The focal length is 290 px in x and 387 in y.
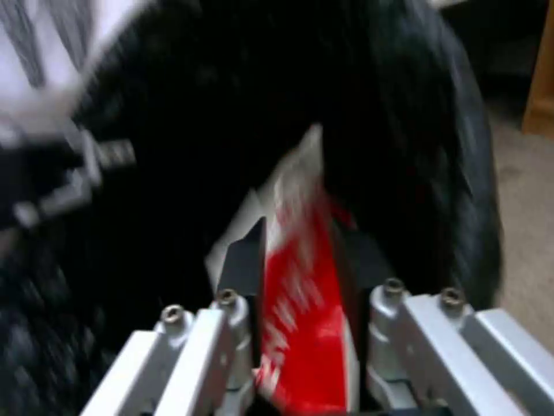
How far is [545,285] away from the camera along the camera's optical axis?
459 mm

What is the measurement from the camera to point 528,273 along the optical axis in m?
0.48

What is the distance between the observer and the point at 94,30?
1.151 feet

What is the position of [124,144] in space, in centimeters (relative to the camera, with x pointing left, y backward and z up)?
(11.3, -21.2, 3.4)

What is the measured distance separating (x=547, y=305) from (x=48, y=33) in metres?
0.74

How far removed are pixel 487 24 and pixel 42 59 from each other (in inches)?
38.54

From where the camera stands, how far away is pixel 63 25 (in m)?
0.34

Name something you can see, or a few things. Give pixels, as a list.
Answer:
- red-and-white wrapper (303, 289)

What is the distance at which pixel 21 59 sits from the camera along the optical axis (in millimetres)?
331

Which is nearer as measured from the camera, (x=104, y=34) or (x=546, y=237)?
(x=104, y=34)

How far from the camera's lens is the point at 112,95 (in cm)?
20.0

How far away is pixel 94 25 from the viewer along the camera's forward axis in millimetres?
350

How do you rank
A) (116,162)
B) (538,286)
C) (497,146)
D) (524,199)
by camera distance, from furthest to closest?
(497,146)
(524,199)
(538,286)
(116,162)

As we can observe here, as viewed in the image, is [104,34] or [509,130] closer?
[104,34]

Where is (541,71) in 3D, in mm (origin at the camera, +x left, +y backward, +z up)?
(-735, -783, 276)

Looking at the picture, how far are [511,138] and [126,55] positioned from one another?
103.0 centimetres

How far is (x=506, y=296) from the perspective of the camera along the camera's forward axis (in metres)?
0.46

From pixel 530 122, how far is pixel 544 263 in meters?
0.51
